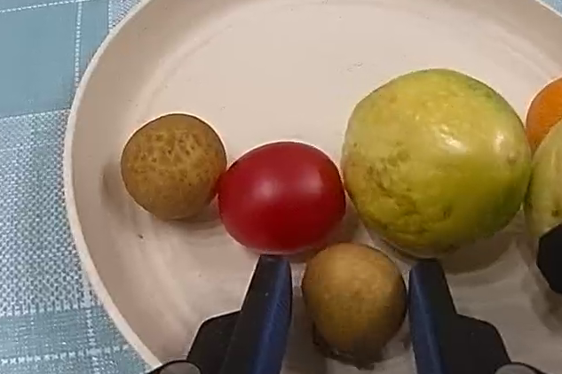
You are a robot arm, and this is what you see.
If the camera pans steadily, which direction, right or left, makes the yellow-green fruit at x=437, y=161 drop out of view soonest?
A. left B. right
A
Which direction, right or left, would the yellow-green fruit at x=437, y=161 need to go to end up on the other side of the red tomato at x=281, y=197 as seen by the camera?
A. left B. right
A
